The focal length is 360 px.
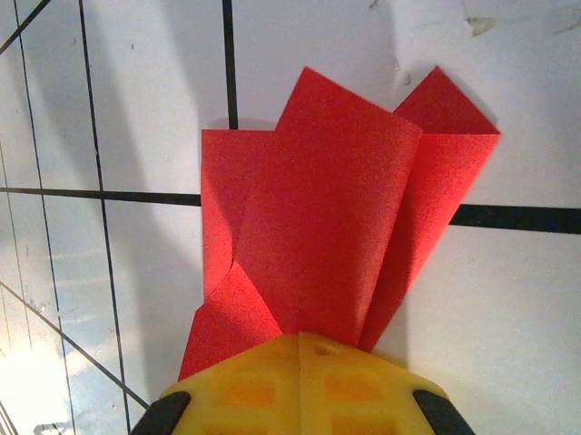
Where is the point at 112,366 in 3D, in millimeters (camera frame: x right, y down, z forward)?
(-97, 79, 193)

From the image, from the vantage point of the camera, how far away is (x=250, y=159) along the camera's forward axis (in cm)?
9.4

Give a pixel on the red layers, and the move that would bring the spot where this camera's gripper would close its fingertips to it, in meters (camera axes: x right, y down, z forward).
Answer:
(328, 227), offset (0.006, -0.033, -0.015)

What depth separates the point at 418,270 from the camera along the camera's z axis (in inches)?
2.77

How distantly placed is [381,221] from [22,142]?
0.28 metres

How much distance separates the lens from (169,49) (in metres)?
0.12

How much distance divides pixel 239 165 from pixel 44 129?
0.18 metres

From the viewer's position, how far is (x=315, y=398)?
2.40 inches

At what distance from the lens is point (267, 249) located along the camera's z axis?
9.2 centimetres

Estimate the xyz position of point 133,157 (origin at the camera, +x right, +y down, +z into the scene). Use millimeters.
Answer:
(-63, -26, 143)

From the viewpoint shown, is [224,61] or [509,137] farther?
[224,61]

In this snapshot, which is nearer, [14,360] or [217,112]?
[217,112]

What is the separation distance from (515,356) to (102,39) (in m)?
0.18

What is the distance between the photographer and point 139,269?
154 mm

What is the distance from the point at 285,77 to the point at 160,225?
0.08 meters

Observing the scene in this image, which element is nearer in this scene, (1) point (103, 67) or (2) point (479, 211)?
(2) point (479, 211)

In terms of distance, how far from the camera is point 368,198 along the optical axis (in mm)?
71

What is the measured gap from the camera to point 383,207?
0.07m
